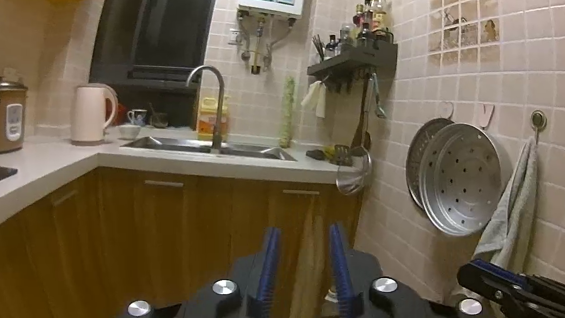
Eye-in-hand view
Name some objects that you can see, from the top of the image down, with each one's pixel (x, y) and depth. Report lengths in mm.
1. black wall shelf: [381, 56]; 928 mm
2. pink electric kettle: [89, 121]; 851 mm
3. metal faucet: [217, 139]; 1294 mm
4. metal steamer tray: [422, 139]; 788 mm
5. stainless steel sink: [277, 153]; 1328 mm
6. metal steamer tray: [461, 182]; 638 mm
7. gray towel: [504, 242]; 418 mm

